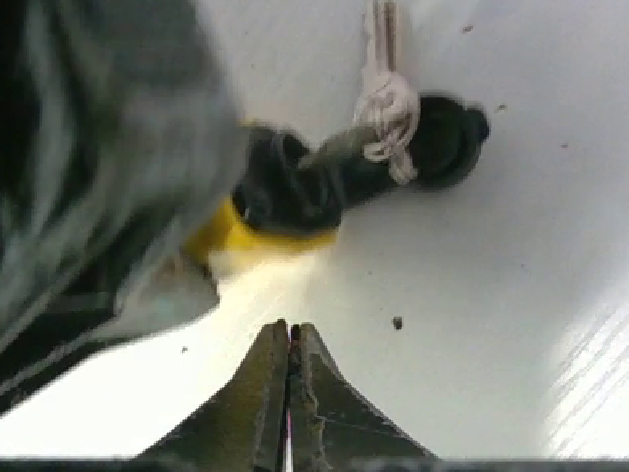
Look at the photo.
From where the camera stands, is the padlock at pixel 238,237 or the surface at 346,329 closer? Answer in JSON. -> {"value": "padlock at pixel 238,237"}
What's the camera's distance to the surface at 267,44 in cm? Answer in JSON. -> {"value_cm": 18.0}
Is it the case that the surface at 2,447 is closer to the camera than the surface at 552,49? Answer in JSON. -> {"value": false}
